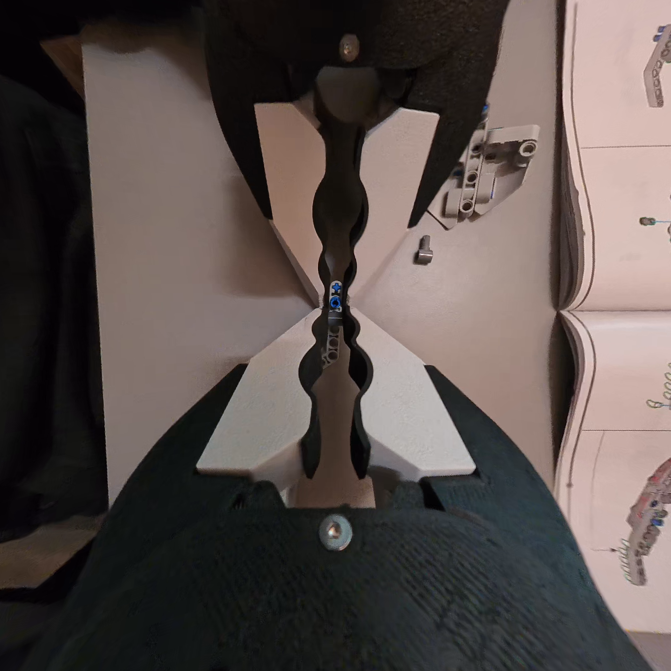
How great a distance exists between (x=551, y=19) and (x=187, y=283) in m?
0.265

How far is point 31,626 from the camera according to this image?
217mm

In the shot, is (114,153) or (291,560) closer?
(291,560)

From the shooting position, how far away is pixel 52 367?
7.13 inches

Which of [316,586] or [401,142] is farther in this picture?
[401,142]

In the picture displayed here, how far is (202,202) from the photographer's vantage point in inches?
6.92

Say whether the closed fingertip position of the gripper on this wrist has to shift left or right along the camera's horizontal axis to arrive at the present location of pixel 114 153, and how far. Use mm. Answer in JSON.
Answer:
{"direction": "left", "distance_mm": 139}

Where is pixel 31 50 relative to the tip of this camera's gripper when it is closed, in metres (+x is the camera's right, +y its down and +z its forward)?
(-0.279, -0.247, 0.106)

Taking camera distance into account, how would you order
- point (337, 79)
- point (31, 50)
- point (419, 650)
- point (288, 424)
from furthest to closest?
point (31, 50) > point (337, 79) > point (288, 424) > point (419, 650)

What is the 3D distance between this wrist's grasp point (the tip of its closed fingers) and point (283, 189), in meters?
0.063

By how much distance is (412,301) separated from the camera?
0.563 ft

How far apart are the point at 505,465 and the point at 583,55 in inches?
9.21

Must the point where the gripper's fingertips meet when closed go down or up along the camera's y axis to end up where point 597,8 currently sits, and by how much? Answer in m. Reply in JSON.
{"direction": "up", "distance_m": 0.170}

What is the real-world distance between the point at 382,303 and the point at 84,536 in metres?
1.332

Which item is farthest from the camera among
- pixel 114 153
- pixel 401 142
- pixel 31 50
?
pixel 31 50

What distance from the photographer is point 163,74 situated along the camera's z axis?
174mm

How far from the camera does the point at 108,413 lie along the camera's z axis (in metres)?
0.182

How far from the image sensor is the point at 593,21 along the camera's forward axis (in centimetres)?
15.9

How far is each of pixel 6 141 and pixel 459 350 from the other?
0.310m

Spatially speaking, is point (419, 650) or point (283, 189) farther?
point (283, 189)

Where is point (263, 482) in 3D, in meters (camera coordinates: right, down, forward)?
(-0.015, 0.031, 0.060)

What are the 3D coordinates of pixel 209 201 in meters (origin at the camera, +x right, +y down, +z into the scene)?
(-0.079, -0.084, 0.176)

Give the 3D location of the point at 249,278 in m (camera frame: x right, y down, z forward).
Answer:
(-0.054, -0.036, 0.176)

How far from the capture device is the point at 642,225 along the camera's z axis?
0.150 meters

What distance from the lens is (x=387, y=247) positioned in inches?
5.06

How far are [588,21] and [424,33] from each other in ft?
0.557

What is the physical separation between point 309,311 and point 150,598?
0.144 metres
